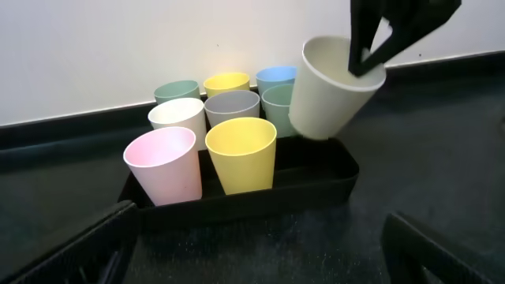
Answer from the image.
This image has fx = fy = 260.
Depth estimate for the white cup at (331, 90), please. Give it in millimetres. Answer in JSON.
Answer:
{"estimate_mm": 206}
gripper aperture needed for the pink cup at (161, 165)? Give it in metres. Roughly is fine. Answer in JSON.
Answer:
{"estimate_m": 0.07}
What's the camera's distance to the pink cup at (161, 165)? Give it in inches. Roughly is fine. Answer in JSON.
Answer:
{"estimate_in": 9}
